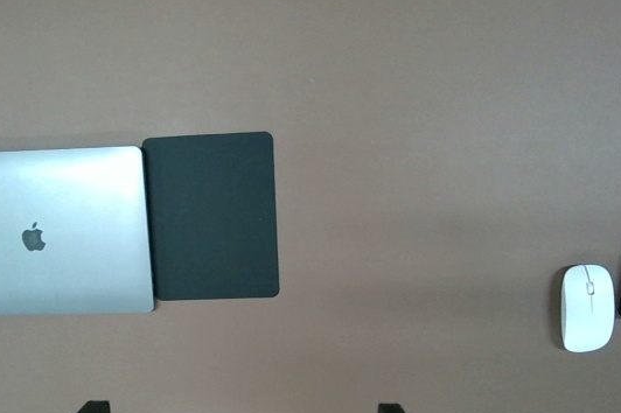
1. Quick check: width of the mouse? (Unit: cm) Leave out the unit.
6.3
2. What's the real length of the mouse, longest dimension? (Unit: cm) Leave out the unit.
11.0
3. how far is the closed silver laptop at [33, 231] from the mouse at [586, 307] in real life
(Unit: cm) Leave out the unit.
70.0
